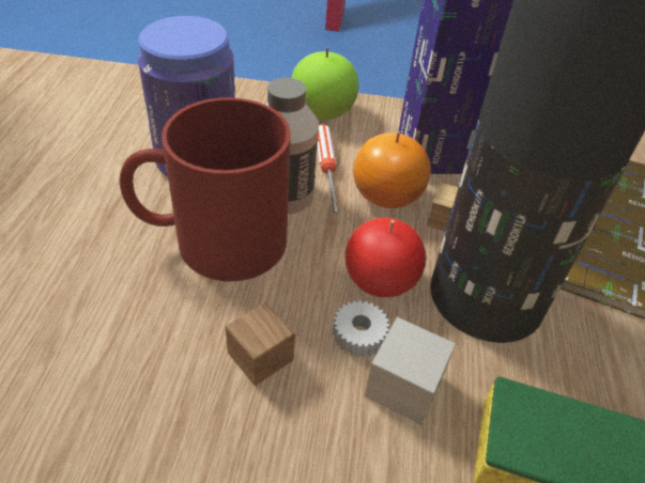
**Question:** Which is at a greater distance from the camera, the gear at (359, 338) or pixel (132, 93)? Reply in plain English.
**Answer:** Looks like pixel (132, 93).

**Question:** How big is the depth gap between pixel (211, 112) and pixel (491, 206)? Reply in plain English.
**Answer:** Roughly 8.4 centimeters farther from the camera.

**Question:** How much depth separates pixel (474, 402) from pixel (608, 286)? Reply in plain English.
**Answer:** 6.5 centimeters behind.

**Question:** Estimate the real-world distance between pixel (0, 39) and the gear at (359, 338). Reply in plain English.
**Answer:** I'd say 198.8 centimeters.

